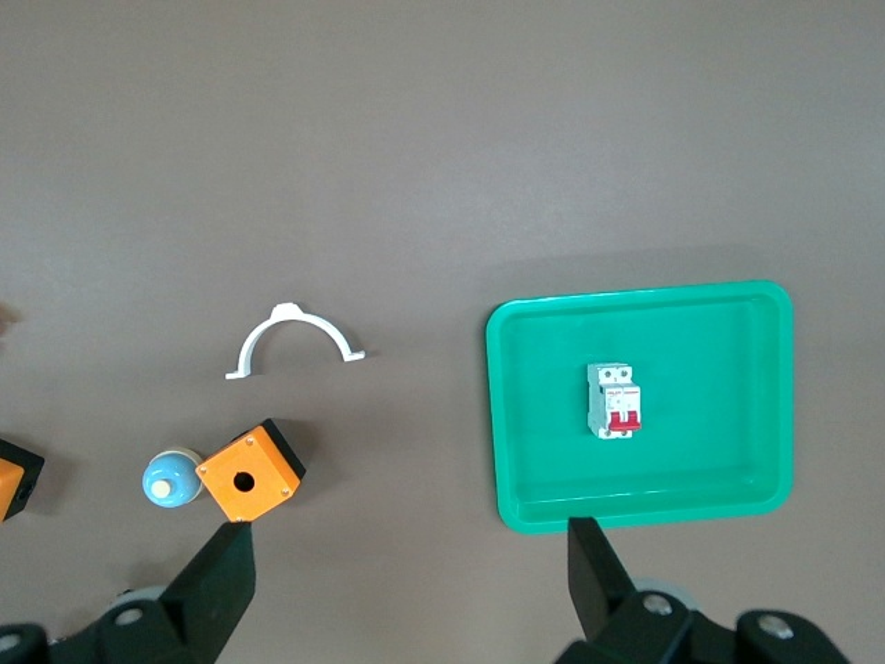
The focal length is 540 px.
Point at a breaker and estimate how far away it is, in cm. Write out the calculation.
Position in the image: (616, 407)
Edge pixels: (614, 363), (614, 436)
Size in the image = 436 - 363 = 73 px
Actual size ≈ 7.6 cm
Distance = focal length × actual size / size in the image = 540 × 7.6 / 73 = 56.2 cm
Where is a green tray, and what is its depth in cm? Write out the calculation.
Position in the image: (708, 349)
Edge pixels: (492, 419), (792, 395)
Size in the image = √((792 - 492)² + (419 - 395)²) = 301 px
Actual size ≈ 32.8 cm
Distance = focal length × actual size / size in the image = 540 × 32.8 / 301 = 58.8 cm
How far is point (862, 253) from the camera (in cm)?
58.9
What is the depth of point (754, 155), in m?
0.575
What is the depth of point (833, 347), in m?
0.602
